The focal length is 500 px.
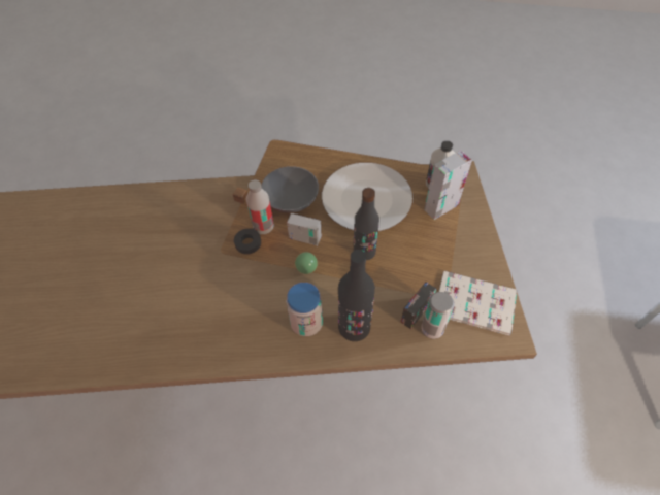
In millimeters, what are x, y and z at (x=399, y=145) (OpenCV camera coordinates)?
(349, -510, 2493)

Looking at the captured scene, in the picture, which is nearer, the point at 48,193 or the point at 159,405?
the point at 48,193

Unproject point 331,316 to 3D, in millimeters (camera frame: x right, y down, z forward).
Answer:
(4, 164, 1185)

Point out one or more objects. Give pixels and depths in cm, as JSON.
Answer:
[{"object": "bowl", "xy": [290, 189], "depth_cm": 140.7}, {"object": "ball", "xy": [305, 263], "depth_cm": 121.0}, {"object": "bottle", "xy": [366, 225], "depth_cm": 115.3}]

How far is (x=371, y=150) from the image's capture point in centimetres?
248.0

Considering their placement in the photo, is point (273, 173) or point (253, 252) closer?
point (253, 252)

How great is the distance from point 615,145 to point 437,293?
193.3 centimetres

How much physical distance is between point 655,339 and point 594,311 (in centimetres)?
22.7

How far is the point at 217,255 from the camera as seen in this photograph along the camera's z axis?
4.231 feet

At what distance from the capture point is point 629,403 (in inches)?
68.92

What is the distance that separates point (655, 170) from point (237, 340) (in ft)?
7.287

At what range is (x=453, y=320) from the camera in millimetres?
1172

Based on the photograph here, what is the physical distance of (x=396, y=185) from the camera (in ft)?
4.588

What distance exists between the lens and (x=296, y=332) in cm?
115.0

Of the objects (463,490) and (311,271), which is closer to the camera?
(311,271)

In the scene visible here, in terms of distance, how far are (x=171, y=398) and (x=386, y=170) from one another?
1119mm

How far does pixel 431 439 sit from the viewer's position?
169.4 centimetres

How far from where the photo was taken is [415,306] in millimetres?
1113
